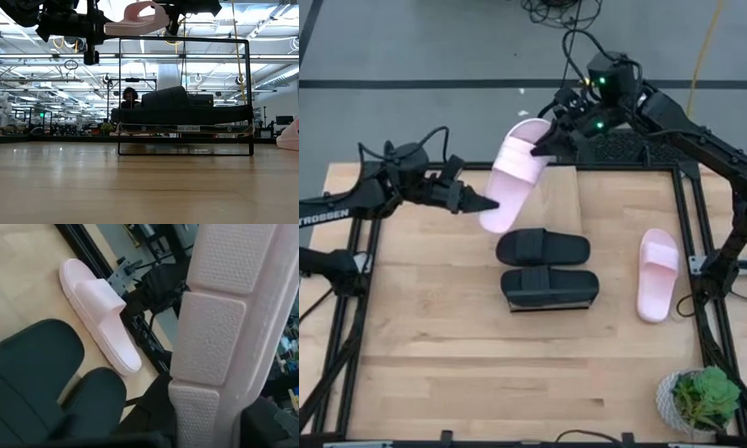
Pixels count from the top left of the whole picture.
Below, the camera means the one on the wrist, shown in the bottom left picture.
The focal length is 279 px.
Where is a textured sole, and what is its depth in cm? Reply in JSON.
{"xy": [237, 311], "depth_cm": 7.4}
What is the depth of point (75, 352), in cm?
34.0
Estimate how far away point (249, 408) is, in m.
0.075
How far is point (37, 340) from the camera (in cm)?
29.1
